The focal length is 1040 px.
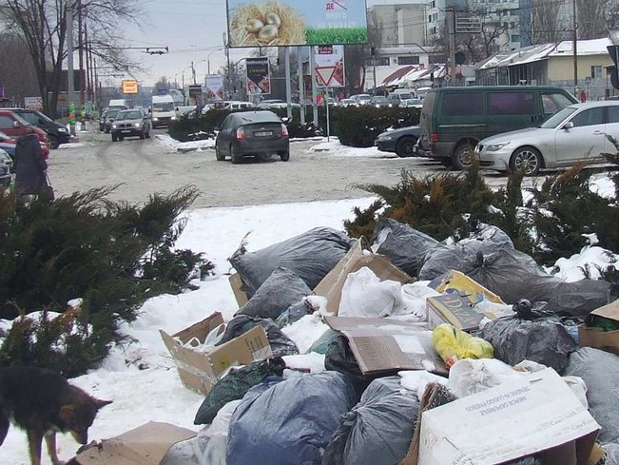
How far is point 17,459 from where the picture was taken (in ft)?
17.0

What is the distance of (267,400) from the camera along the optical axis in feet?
15.6

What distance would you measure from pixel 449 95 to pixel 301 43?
83.7ft

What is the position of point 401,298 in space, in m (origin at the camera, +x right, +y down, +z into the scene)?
(0.55, 0.39, 6.22)

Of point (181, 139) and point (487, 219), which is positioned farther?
point (181, 139)

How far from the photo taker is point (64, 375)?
651 cm

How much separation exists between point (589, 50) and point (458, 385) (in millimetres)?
75182

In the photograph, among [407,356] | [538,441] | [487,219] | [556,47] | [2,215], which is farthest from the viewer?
[556,47]

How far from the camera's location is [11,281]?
7355 millimetres

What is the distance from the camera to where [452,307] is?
566cm

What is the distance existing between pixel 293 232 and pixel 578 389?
740cm

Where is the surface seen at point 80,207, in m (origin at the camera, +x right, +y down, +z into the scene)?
(-1.72, -0.19, 8.06)

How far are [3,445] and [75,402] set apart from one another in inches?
30.9

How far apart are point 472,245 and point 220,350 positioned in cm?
206

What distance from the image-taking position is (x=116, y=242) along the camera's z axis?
8.07 meters

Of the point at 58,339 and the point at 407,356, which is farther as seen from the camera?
the point at 58,339

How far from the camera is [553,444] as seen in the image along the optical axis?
14.0ft

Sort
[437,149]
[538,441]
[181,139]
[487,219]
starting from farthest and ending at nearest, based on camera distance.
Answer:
1. [181,139]
2. [437,149]
3. [487,219]
4. [538,441]

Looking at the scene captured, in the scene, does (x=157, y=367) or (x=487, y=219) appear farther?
(x=487, y=219)

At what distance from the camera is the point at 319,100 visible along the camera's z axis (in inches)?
2814

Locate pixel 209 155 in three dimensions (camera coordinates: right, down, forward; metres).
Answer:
(-3.27, -2.55, 34.96)

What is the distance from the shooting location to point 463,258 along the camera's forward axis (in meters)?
6.87

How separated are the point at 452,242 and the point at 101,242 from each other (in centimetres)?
263
